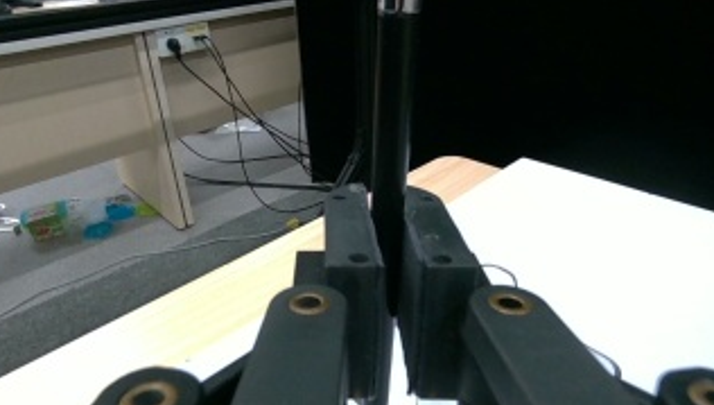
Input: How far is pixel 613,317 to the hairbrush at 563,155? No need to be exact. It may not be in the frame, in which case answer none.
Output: none
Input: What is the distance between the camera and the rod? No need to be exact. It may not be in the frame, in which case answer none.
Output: It's roughly 0.09 m from the lens.
